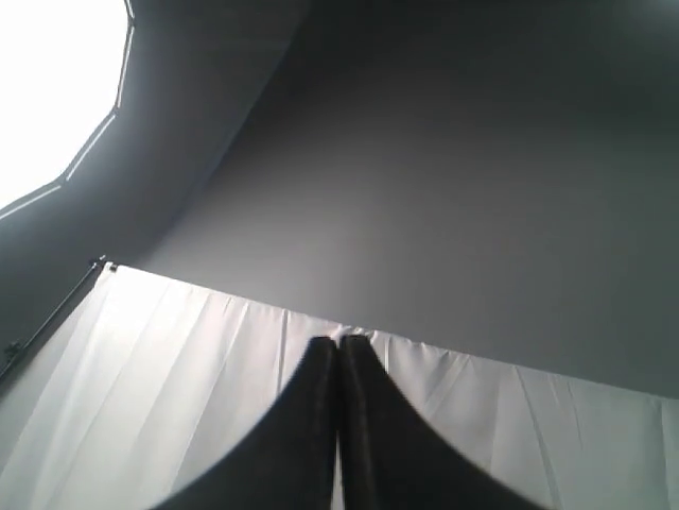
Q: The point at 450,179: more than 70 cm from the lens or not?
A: Yep.
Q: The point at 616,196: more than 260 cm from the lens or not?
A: Nope.
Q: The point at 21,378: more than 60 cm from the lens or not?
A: Yep.
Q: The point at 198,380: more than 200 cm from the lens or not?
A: Nope.
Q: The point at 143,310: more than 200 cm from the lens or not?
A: Nope.
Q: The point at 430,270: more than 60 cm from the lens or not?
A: Yep.
